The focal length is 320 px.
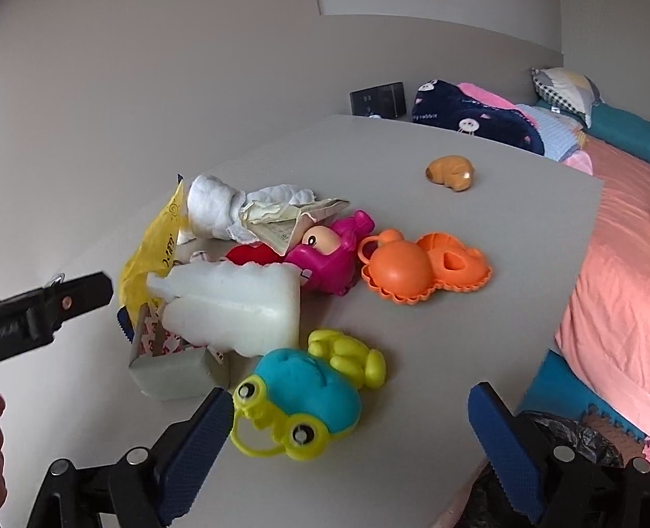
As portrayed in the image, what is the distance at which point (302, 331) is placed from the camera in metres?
0.183

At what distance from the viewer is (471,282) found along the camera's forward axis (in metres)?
0.170

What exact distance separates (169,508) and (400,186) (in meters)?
0.303

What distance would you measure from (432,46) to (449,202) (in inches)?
27.75

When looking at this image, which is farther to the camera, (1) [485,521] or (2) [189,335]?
(1) [485,521]

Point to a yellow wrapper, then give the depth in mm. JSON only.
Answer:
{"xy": [153, 251], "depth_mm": 213}

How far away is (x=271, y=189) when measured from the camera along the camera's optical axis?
0.872 feet

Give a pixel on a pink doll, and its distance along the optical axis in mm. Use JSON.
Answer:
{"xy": [332, 256], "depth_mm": 182}

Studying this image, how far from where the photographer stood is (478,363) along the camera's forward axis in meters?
0.145

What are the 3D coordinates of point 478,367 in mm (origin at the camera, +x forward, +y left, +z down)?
(143, -80, 52)

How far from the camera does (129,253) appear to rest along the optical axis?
1.030ft

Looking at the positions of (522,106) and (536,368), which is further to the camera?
(522,106)

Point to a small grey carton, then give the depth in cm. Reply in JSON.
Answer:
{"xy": [173, 374], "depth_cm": 14.2}

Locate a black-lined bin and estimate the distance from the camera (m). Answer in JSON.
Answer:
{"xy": [484, 524], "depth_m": 0.380}

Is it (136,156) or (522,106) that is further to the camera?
(522,106)

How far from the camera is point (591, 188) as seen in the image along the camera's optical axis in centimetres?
26.3

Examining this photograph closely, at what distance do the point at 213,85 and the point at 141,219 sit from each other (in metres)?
0.233

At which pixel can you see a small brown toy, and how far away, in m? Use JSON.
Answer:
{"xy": [450, 174], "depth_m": 0.269}

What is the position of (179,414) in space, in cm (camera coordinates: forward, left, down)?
(15.2, 8.6, 8.3)

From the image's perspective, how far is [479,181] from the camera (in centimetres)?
29.0

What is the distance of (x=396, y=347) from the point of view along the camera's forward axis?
0.533 ft

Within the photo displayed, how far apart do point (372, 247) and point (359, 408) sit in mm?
105

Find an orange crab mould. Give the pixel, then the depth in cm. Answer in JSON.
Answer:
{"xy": [419, 266], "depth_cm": 17.1}
